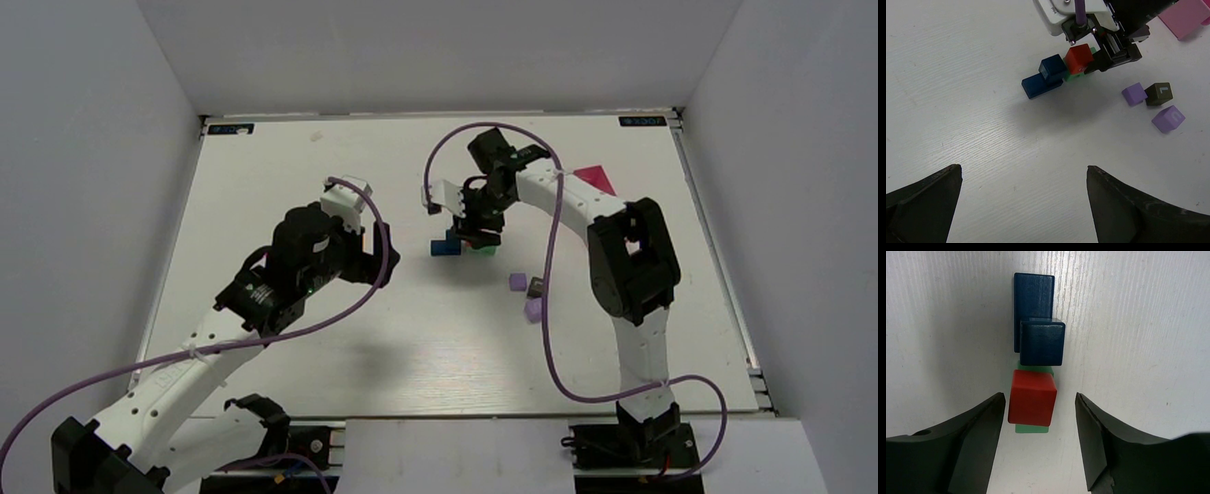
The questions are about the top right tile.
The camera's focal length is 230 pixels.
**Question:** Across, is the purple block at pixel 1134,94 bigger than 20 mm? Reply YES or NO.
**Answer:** YES

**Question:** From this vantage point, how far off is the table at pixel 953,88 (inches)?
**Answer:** Around 13.9 in

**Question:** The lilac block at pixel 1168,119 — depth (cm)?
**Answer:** Around 36.5 cm

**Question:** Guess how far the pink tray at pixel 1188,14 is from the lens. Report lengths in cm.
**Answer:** Around 39.7 cm

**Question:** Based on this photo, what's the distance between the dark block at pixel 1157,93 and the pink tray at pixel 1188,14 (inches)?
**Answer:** Around 6.2 in

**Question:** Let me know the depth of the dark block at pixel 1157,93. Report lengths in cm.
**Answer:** Around 37.3 cm

